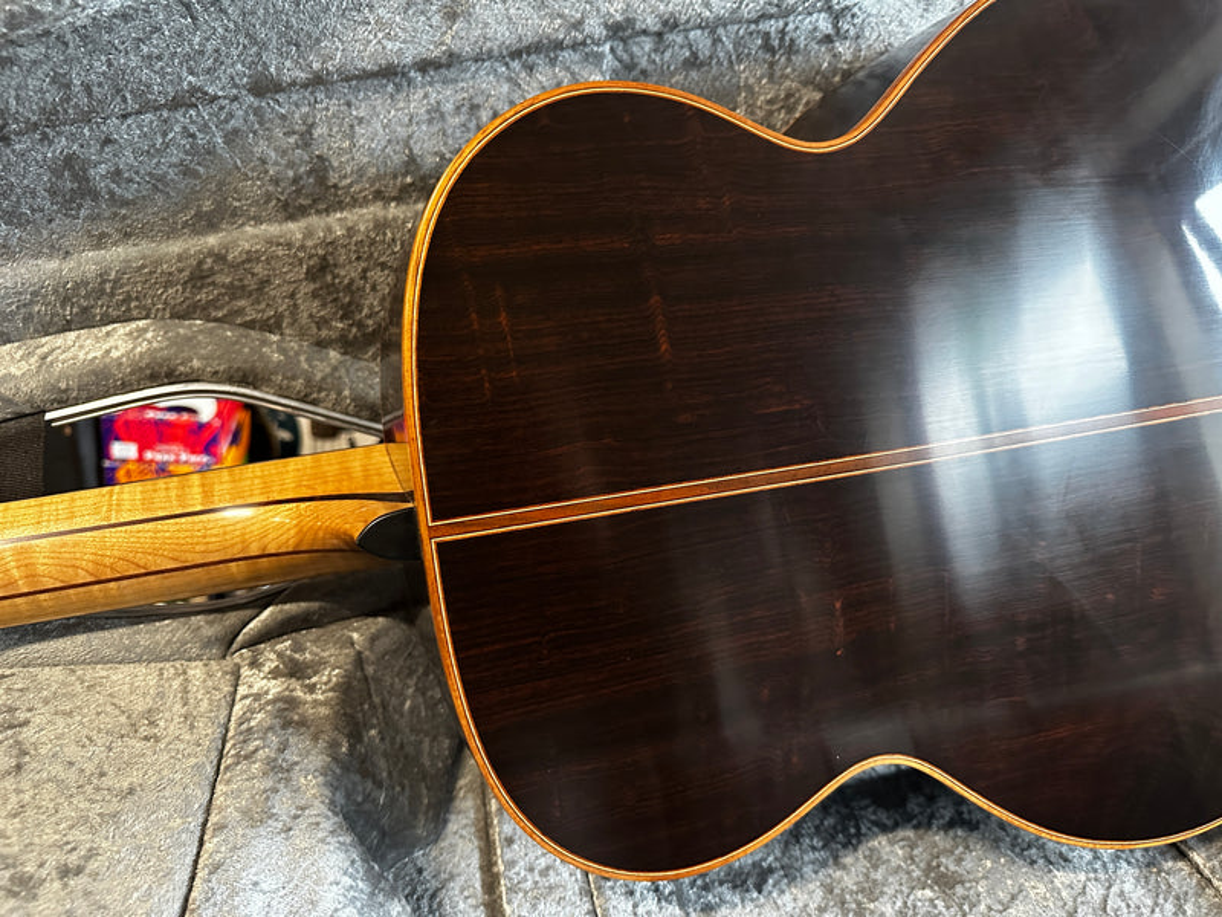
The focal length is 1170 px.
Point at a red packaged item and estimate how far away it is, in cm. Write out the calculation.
Position in the image: (173, 439)
Endpoints: (103, 451), (249, 425)
Size in pixels = √((249 − 103)² + (451 − 425)²) = 148 px
Real size ≈ 7.2 cm
Distance from the camera = focal length × real size ÷ size in pixels = 1170 × 7.2 ÷ 148 = 56.9 cm
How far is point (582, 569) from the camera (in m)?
0.47
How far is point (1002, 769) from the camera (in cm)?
51.0
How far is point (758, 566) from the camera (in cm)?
48.4
